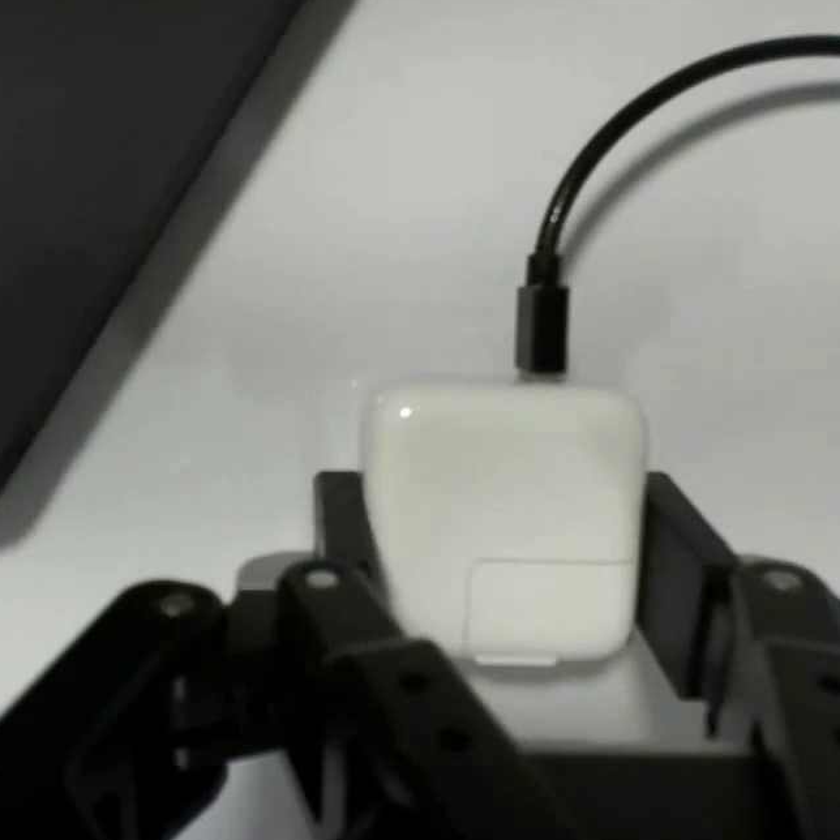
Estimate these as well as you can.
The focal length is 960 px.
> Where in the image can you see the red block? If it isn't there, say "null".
null
